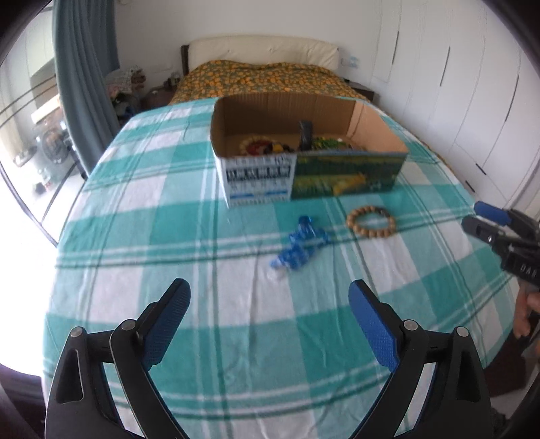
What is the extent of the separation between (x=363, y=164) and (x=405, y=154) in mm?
77

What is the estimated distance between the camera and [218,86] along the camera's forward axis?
60.13 inches

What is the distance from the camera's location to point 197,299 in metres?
0.20

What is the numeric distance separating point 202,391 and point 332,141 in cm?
43.4

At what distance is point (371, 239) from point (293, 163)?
14.3 cm

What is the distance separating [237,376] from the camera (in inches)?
6.02

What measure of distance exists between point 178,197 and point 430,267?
0.39m

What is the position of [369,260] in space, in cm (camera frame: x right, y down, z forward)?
(12.5, 4.6, 23.4)

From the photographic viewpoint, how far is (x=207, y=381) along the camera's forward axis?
14.6 cm

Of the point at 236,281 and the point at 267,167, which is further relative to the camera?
the point at 267,167

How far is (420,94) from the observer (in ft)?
4.76

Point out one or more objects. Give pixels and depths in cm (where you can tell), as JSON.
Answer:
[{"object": "open cardboard box", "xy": [257, 184], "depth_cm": 25.5}, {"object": "wooden bead bracelet", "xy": [370, 222]}, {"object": "table", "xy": [142, 236], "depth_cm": 24.4}]

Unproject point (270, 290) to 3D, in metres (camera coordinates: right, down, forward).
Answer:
(0.003, 0.070, 0.210)

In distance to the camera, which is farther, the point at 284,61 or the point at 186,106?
the point at 284,61

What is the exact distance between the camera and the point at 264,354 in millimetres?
168

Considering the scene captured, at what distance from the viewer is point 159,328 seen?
0.07 meters

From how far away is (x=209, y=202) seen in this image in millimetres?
286

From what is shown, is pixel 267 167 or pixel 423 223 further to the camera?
pixel 423 223
